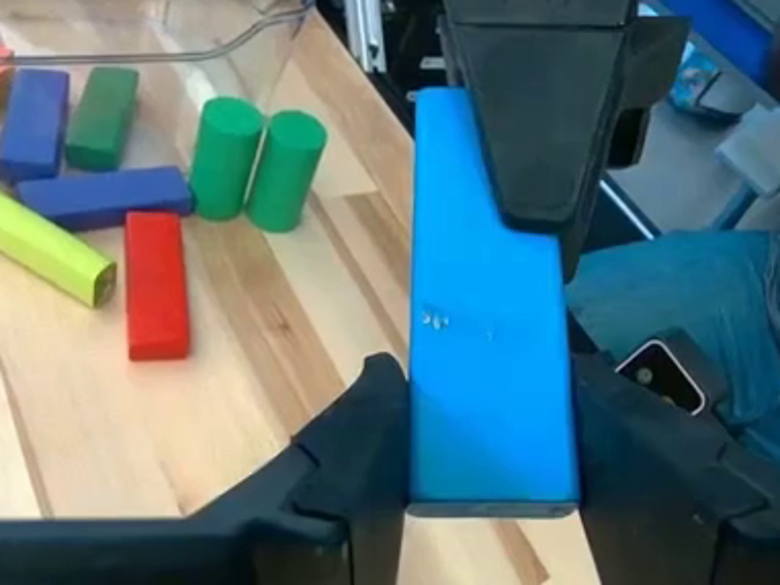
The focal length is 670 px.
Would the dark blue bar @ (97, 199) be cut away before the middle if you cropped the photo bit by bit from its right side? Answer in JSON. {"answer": "no"}
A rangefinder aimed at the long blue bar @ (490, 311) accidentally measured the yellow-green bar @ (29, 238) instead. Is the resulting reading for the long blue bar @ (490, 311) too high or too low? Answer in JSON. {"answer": "too high"}
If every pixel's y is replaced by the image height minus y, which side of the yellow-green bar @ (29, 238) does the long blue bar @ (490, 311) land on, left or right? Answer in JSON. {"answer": "right"}
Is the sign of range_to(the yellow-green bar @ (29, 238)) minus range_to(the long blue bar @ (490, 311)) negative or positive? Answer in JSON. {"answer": "positive"}
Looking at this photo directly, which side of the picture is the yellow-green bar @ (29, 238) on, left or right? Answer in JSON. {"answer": "left"}
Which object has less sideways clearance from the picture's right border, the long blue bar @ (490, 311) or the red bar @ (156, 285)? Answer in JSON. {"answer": "the long blue bar"}
